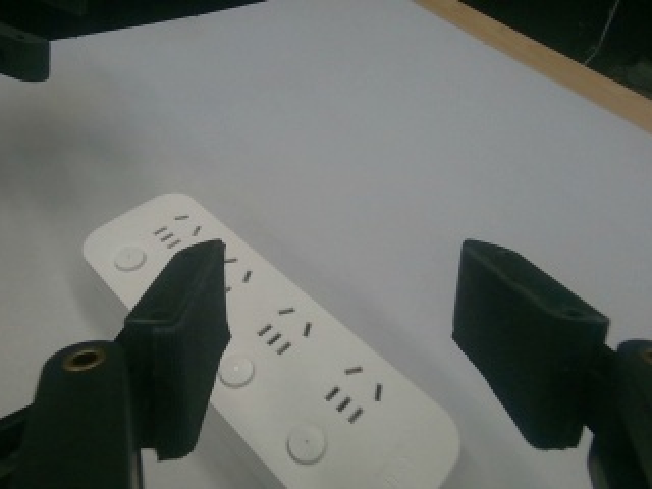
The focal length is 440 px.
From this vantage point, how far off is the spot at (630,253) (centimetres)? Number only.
30.6

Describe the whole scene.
A white power strip with several outlets and round buttons lies diagonally on a pale, smooth surface. Two dark gripper fingers reach in from the left and right, with the left one partly blocking the view of the strip. A light wooden edge and a dark area beyond it are visible at the top right.

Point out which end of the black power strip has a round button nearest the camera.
The power strip is white, not black.

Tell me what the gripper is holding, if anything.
Nothing; its jaws are open.

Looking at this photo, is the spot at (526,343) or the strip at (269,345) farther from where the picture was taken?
strip at (269,345)

